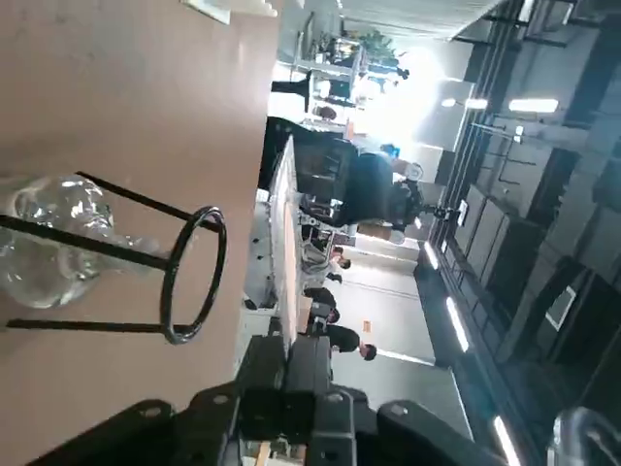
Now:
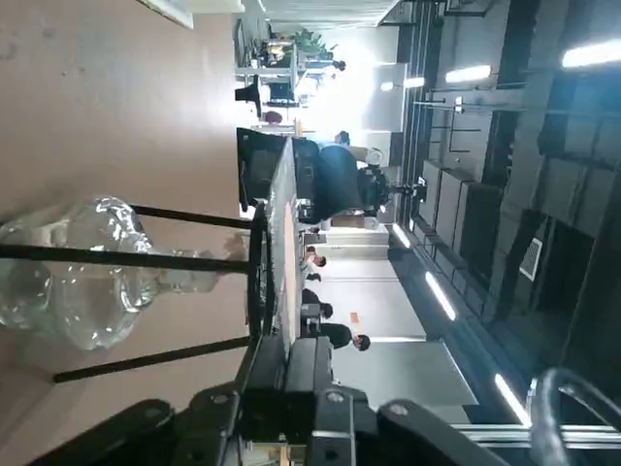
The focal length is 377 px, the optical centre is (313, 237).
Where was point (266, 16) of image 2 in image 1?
[341, 12]
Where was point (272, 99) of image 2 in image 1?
[330, 95]
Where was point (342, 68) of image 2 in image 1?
[405, 76]
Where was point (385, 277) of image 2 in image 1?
[407, 293]
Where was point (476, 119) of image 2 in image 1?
[534, 153]
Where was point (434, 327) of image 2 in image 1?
[445, 354]
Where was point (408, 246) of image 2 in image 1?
[435, 267]
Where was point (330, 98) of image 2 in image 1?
[388, 104]
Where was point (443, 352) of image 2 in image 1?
[450, 382]
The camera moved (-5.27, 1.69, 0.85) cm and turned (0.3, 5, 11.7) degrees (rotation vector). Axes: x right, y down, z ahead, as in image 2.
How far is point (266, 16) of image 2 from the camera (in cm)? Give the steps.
In image 1: (341, 12)
Lens distortion: small
With the camera's turn undone = (341, 12) rotated by (-0.3, -5, -11.7) degrees = (262, 16)
Shift in x = 262 - 266 = -4 px, too small to triangulate
Estimated depth ≈ 636.0 cm
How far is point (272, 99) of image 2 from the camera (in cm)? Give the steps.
In image 1: (330, 95)
Lens distortion: small
With the camera's turn undone = (330, 95) rotated by (-0.3, -5, -11.7) degrees = (268, 100)
Shift in x = 268 - 272 = -4 px, too small to triangulate
Estimated depth ≈ 573.5 cm
